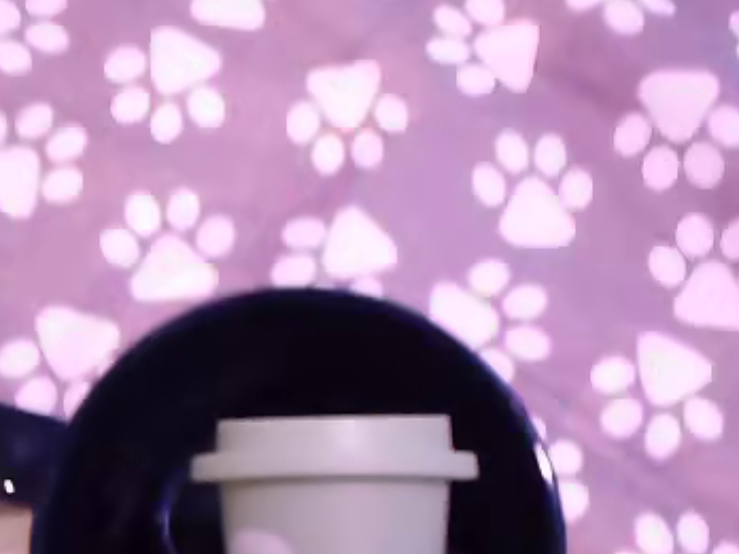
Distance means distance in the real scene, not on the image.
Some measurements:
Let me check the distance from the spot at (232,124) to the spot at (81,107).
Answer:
0.042 m
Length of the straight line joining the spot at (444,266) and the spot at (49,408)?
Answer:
0.111 m
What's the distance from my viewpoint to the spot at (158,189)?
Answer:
0.261 m
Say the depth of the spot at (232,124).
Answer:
0.270 m
